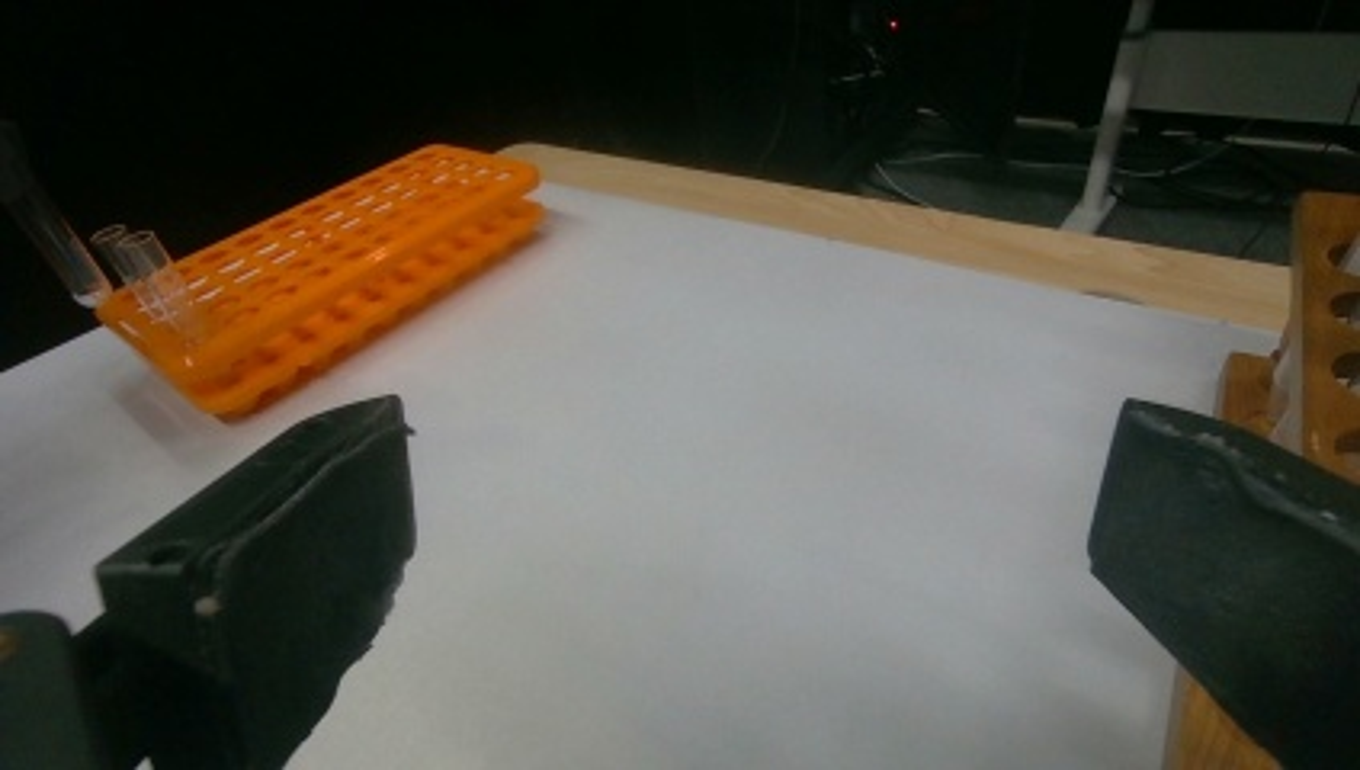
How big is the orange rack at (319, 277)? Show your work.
Actual size ~ 23.6 cm
Edges: (155, 365), (536, 175)
Apparent size = sqrt((536 - 155)**2 + (365 - 175)**2) = 426 px
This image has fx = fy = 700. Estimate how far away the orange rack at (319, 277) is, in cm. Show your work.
Distance = focal length * actual size / apparent size = 700 * 23.6 / 426 = 38.8 cm
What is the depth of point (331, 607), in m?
0.070
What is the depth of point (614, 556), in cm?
26.7
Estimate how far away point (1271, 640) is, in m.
0.065
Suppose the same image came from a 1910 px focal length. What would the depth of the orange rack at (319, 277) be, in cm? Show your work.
Distance = focal length * actual size / apparent size = 1910 * 23.6 / 426 = 105.8 cm
